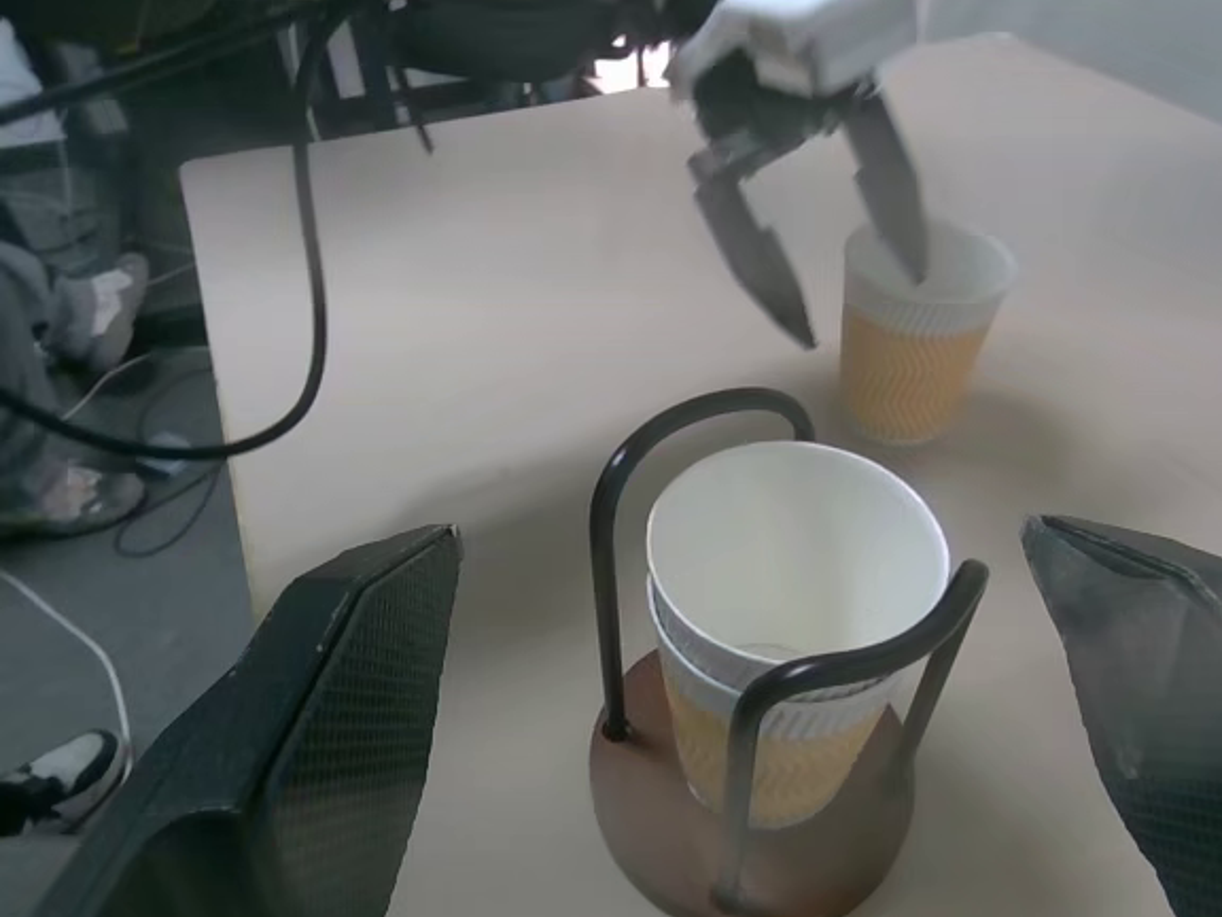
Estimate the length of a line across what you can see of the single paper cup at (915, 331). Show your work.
Real size ≈ 6.1 cm
Endpoints: (841, 328), (985, 334)
Size in pixels = sqrt((985 - 841)^2 + (334 - 328)^2) = 144 px
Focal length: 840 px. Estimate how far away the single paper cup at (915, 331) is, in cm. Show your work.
Depth = focal length * real size / size in pixels = 840 * 6.1 / 144 = 35.6 cm
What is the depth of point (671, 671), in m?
0.220
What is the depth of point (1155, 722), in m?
0.076
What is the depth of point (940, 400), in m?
0.381
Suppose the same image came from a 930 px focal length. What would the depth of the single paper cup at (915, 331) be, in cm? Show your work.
Depth = focal length * real size / size in pixels = 930 * 6.1 / 144 = 39.4 cm
